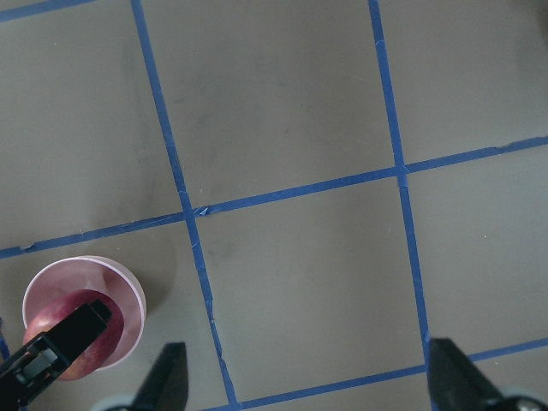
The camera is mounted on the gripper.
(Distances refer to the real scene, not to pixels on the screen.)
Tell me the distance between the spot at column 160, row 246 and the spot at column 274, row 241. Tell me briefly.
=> 12.5 centimeters or so.
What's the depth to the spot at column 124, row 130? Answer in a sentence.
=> I'd say 41.6 centimeters.
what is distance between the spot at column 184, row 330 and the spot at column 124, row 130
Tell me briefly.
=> About 23.1 centimeters apart.
